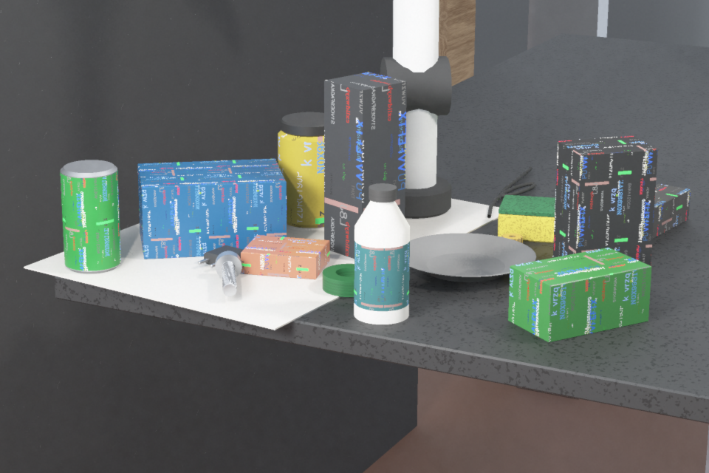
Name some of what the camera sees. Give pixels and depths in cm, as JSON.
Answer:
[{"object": "box", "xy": [579, 294], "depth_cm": 180.5}]

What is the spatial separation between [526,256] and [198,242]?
39.3 cm

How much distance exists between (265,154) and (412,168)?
869 mm

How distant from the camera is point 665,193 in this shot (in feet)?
7.198

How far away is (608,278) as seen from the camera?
1.819m

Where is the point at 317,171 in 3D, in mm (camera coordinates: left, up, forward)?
(46, 81, 2149)

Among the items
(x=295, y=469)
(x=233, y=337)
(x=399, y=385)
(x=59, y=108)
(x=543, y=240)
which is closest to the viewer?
(x=543, y=240)

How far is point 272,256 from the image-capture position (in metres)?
1.988

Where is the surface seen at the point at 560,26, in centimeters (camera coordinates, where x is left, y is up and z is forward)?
(-45.5, 46.3, 377.5)

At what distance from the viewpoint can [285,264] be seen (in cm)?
198.7

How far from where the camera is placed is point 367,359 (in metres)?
3.568

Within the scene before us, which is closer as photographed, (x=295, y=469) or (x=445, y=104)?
(x=445, y=104)

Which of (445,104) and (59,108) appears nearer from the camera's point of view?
(445,104)

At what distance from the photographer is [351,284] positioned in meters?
1.924

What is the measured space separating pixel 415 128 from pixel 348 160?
19.7cm

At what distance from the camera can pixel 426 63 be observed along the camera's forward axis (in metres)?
2.177

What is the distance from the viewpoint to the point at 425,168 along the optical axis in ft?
7.279

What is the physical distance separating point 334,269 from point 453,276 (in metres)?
0.136
